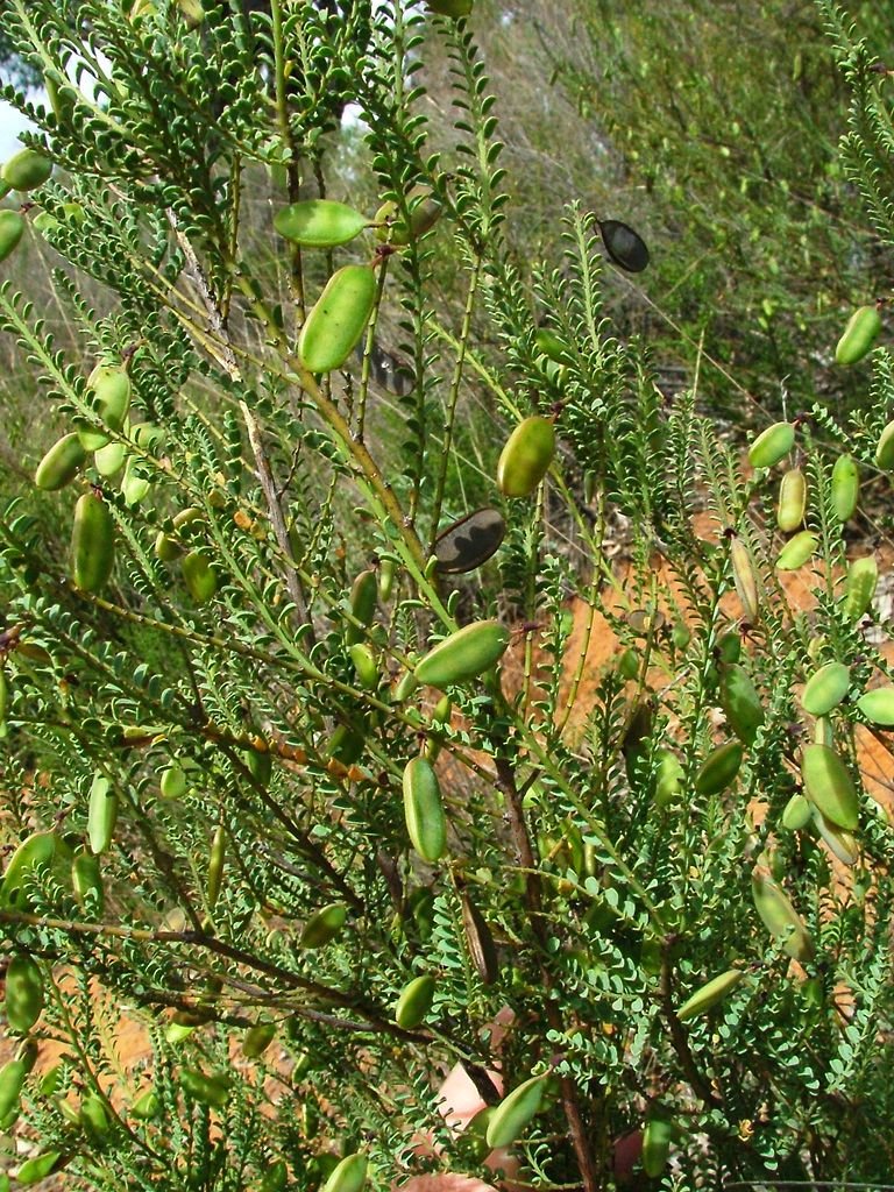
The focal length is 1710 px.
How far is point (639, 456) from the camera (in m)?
0.423
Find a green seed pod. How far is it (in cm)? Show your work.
Position in the image: (338, 318)
Opposite edges: (310, 370), (366, 264)
Apparent size = √((366 − 310)² + (370 − 264)²) = 120 px
Real size ≈ 2.5 cm
Distance = focal length × real size ÷ apparent size = 1710 × 2.5 ÷ 120 = 35.6 cm
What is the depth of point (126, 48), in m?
0.353
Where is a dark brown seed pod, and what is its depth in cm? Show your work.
Position in the image: (468, 541)
Opposite edges: (437, 567), (502, 516)
Apparent size = √((502 − 437)² + (567 − 516)²) = 83 px
Real size ≈ 1.9 cm
Distance = focal length × real size ÷ apparent size = 1710 × 1.9 ÷ 83 = 39.1 cm
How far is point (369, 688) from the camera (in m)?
0.398
